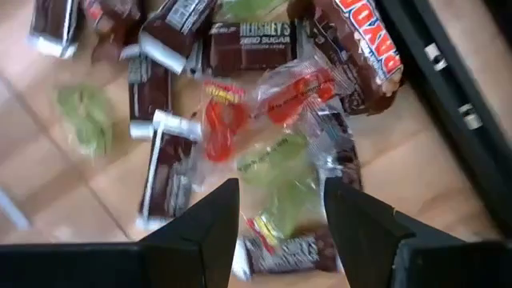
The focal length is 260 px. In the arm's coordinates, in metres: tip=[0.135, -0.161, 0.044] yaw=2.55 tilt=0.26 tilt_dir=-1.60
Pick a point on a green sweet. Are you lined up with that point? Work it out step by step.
Green sweet: pixel (276, 161)
Where the gripper would land: (290, 161)
Gap right in the image ≈ -0.009 m
Gap up in the image ≈ 0.000 m
Image right, in the arm's axes = (cos(yaw), sin(yaw)) = (cos(2.55), sin(2.55)) = (-0.830, 0.558)
Image up, in the arm's axes = (-sin(yaw), cos(yaw)) = (-0.558, -0.830)
Move = gap right × image right + gap up × image up = -0.009 × (-0.830, 0.558) + 0.000 × (-0.558, -0.830) = (0.007, -0.005) m
Target = tip + move = (0.135, -0.161) + (0.007, -0.005) = (0.142, -0.166) m
Distance to move = √(0.007² + (-0.005)²) = 0.009 m
Lined up (within 0.02 m)? 0.009 < 0.02, so yes
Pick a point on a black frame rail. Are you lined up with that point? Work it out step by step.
Black frame rail: pixel (448, 89)
Where the gripper would land: (290, 161)
Gap right in the image ≈ 0.084 m
Gap up in the image ≈ 0.044 m
Image right, in the arm's axes = (cos(yaw), sin(yaw)) = (cos(2.55), sin(2.55)) = (-0.830, 0.558)
Image up, in the arm's axes = (-sin(yaw), cos(yaw)) = (-0.558, -0.830)
Move = gap right × image right + gap up × image up = 0.084 × (-0.830, 0.558) + 0.044 × (-0.558, -0.830) = (-0.094, 0.010) m
Target = tip + move = (0.135, -0.161) + (-0.094, 0.010) = (0.041, -0.151) m
Distance to move = √((-0.094)² + 0.010²) = 0.095 m
Lined up (within 0.02 m)? 0.095 ≥ 0.02, so no
